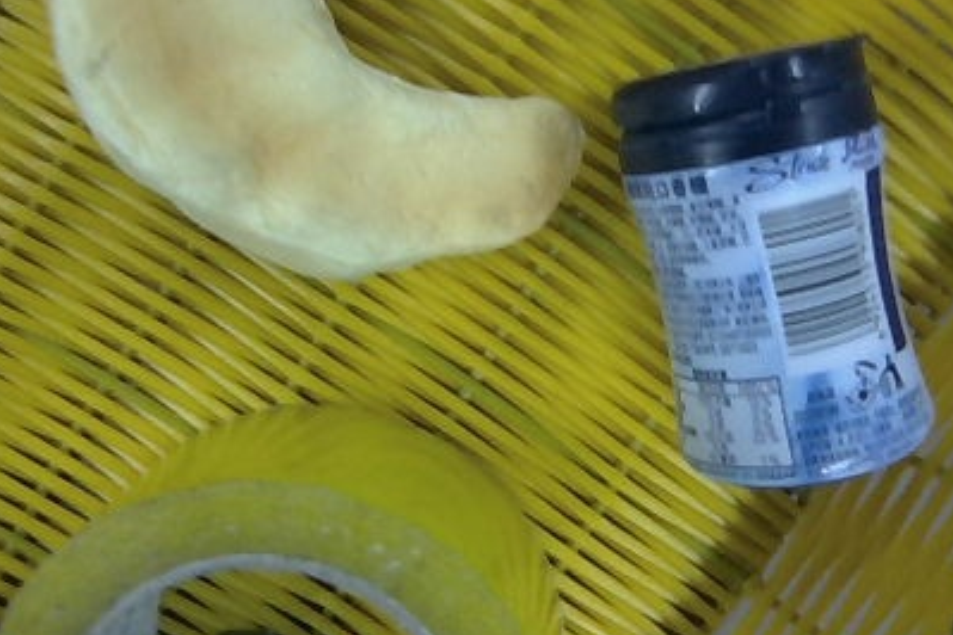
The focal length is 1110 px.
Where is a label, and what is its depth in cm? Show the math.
Position in the image: (798, 380)
Edges: (753, 159), (814, 480)
Span in pixels = √((814 − 753)² + (480 − 159)²) = 327 px
Real span ≈ 5.9 cm
Distance from the camera = focal length × real span ÷ span in pixels = 1110 × 5.9 ÷ 327 = 20.0 cm
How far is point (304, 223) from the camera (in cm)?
20.3
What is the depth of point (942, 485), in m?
0.226
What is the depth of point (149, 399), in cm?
25.2
